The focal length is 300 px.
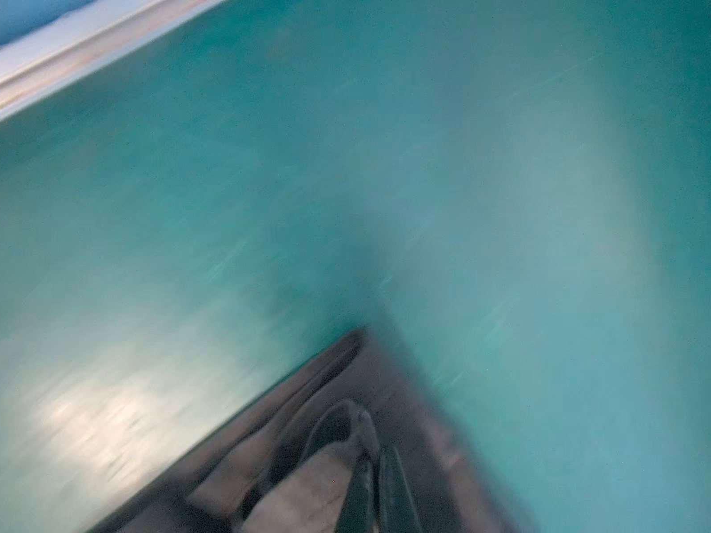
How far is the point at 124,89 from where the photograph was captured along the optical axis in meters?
0.117

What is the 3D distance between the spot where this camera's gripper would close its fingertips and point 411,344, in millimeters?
61

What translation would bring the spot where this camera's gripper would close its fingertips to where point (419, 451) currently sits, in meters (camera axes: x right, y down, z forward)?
(0.028, 0.034, 0.055)

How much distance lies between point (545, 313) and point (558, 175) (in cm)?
7.1

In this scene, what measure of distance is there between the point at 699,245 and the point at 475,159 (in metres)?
0.175

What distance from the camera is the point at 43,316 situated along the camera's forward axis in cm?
11.5

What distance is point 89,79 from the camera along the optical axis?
0.114 m

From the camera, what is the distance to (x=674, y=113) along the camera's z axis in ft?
0.561

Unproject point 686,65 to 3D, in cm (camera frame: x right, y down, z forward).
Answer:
(19.9, -11.2, 17.1)

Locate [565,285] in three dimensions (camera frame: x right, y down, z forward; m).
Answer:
(0.121, 0.010, 0.163)

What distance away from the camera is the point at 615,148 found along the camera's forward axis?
16.4 centimetres

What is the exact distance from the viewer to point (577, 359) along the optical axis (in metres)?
0.168

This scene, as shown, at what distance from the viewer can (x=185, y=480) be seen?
0.419 ft

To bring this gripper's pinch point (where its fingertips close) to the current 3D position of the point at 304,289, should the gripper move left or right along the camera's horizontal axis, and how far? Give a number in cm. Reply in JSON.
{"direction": "left", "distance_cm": 2.7}

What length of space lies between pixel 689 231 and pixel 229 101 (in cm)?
27.5

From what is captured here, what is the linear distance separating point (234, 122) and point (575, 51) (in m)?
0.175

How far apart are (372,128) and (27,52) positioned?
0.397 feet

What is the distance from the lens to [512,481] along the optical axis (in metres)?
0.164

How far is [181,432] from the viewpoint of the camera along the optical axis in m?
0.127

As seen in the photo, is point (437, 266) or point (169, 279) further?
point (437, 266)

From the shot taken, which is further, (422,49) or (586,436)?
(586,436)

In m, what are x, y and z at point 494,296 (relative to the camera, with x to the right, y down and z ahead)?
(0.074, 0.015, 0.153)

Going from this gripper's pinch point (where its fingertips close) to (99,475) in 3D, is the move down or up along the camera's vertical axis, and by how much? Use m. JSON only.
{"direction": "down", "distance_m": 0.023}
